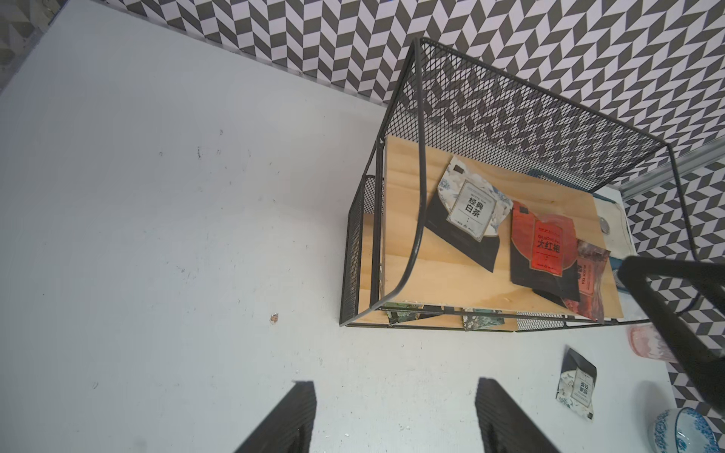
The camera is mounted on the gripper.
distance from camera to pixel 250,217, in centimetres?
around 34.2 centimetres
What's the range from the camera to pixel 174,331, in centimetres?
around 28.0 centimetres
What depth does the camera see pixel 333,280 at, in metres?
around 0.355 metres
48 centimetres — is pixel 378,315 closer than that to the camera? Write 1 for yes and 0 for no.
1
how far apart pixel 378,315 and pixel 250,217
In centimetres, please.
around 21.5 centimetres
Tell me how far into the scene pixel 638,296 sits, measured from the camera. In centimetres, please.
around 15.5 centimetres
